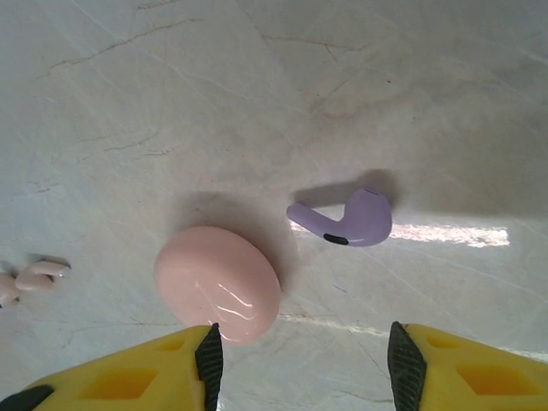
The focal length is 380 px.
If something is placed just left of the purple earbud located at (365, 224) in the picture, is it on the side of the purple earbud located at (365, 224) that faces the pale pink earbud located at (37, 276)?
a. yes
b. no
Answer:
a
Were the wrist camera rolled upside down about its lens axis, would the pink disc show up to the left or right of the purple earbud located at (365, 224)?
a. left
b. right
Answer:
b
Does dragging the pale pink earbud located at (37, 276) rightward take it away from the middle of the image?
a. yes
b. no
Answer:
b
If the true camera distance of the pink disc were mistakenly recorded as the distance of the pale pink earbud located at (37, 276), would the recorded value for the pale pink earbud located at (37, 276) be too high or too low?
a. too high
b. too low
Answer:
b
With depth measured from the camera, does `depth(the pale pink earbud located at (37, 276)) < depth(the pink disc)` hold?
a. no
b. yes
Answer:
a
